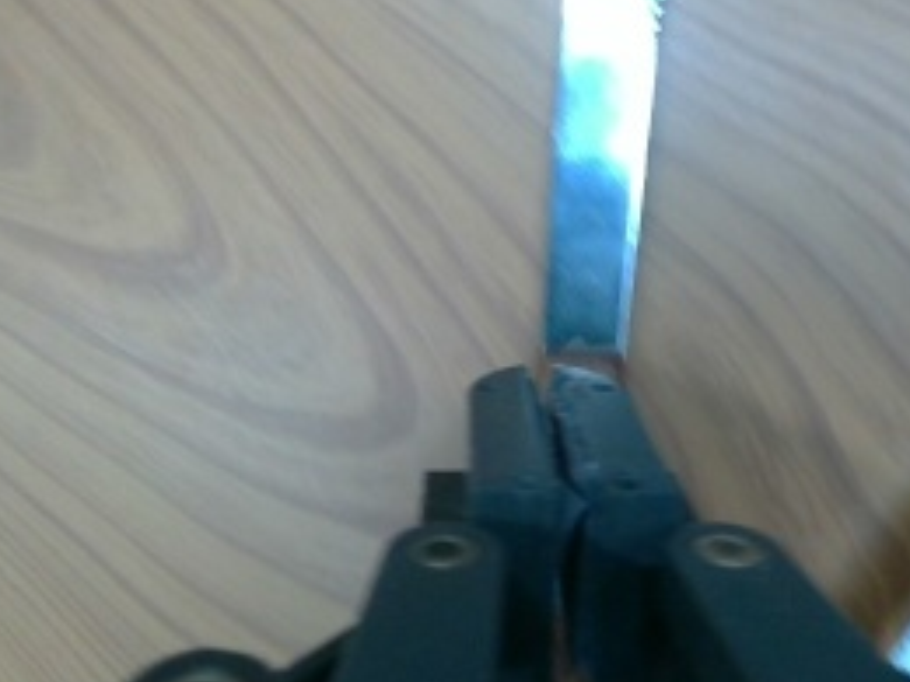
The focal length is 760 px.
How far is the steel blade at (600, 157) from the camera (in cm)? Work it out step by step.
Actual size ≈ 1.5 cm
Opposite edges: (553, 153), (647, 161)
Apparent size = √((647 − 553)² + (161 − 153)²) = 94 px
Depth = focal length × actual size ÷ apparent size = 760 × 1.5 ÷ 94 = 12.1 cm
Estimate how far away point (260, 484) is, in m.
0.136
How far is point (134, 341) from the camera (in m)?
0.141
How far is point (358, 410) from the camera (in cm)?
13.3
